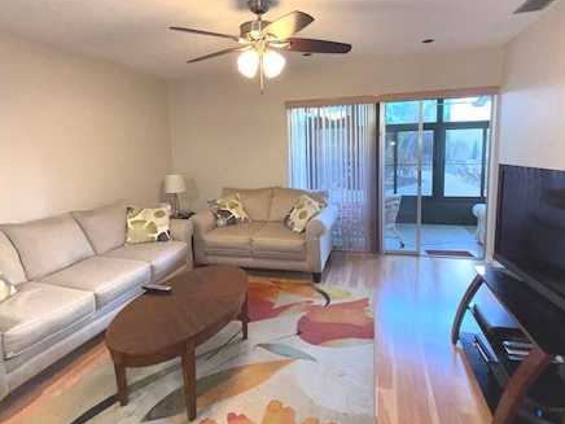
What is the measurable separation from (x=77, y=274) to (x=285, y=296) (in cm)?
178

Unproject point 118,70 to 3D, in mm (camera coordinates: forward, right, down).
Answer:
(3991, -1934, -1680)

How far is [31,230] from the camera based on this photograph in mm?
2823

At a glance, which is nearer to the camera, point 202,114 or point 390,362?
point 390,362

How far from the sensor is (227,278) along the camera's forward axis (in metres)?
2.63

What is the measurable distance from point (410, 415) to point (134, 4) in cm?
309

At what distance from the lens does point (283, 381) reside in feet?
7.28

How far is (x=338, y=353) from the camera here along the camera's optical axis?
8.18ft

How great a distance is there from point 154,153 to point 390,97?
317cm

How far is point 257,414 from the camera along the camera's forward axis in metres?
1.97

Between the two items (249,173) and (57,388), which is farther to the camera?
(249,173)

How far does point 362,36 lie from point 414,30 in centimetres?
46

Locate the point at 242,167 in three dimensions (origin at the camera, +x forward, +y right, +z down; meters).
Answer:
(4.93, -0.56, -0.65)

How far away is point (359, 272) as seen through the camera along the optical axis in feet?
12.9

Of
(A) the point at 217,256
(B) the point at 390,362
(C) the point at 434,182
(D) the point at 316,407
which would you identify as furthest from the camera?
(C) the point at 434,182

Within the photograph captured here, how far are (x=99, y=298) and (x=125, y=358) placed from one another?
2.93 ft

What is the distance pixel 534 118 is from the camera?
3.01 m

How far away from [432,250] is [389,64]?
2477mm

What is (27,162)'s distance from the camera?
304cm

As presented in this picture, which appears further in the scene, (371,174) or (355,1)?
(371,174)

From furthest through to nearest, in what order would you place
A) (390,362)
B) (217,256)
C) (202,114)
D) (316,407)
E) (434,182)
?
(434,182)
(202,114)
(217,256)
(390,362)
(316,407)

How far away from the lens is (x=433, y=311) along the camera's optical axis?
3.04 meters

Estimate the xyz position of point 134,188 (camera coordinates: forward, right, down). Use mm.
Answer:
(4377, -1872, -313)
